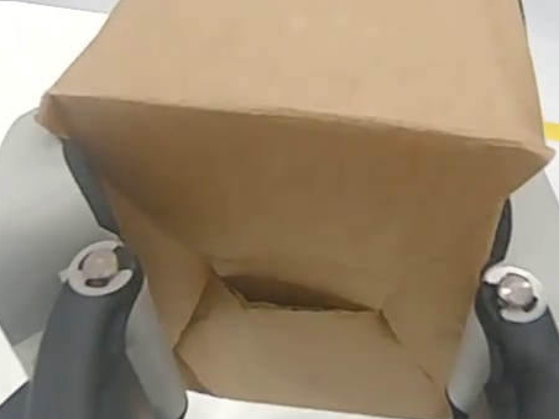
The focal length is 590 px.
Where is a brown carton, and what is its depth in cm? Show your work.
Location: (306, 106)
Edges: (42, 121), (527, 178)
Apparent size = √((527 − 42)² + (178 − 121)²) = 488 px
Real size ≈ 7.6 cm
Distance from the camera = focal length × real size ÷ apparent size = 590 × 7.6 ÷ 488 = 9.2 cm
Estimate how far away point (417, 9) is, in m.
0.105
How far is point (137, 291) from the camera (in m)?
0.085
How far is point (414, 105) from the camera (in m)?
0.086
